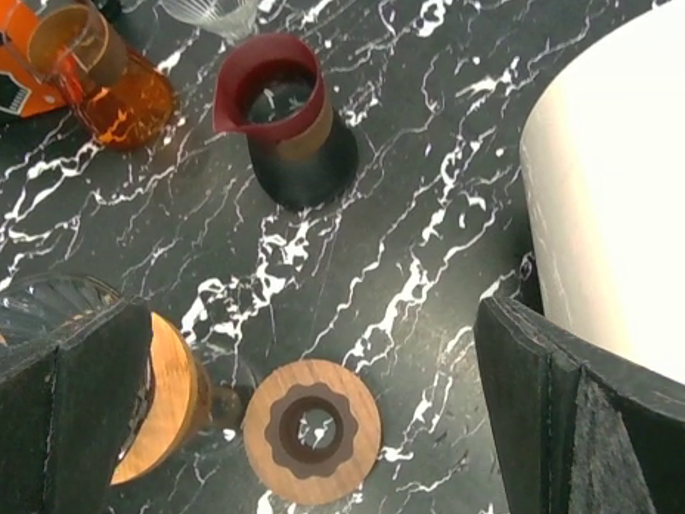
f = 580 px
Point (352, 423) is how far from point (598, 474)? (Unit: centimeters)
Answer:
About 34.6 centimeters
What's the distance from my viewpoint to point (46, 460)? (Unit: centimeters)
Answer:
About 9.4 centimeters
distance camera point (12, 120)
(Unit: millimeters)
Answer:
About 560 millimeters
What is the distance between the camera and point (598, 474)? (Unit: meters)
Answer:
About 0.083 meters
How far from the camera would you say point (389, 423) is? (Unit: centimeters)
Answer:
About 43.9 centimeters
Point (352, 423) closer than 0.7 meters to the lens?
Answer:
Yes
